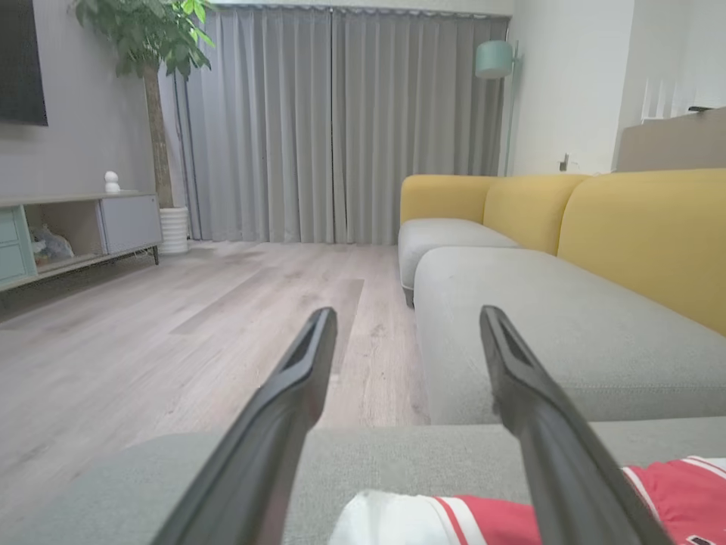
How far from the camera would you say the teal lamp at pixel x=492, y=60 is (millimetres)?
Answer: Somewhere near 2721 millimetres.
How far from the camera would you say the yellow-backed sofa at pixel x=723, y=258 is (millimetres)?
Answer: Somewhere near 687 millimetres.
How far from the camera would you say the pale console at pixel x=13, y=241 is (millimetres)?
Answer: Somewhere near 1687 millimetres.
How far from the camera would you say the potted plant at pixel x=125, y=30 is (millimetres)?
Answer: Somewhere near 2508 millimetres.
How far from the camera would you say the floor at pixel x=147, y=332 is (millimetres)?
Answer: Somewhere near 1545 millimetres.
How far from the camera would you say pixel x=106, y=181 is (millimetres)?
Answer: Somewhere near 2515 millimetres.
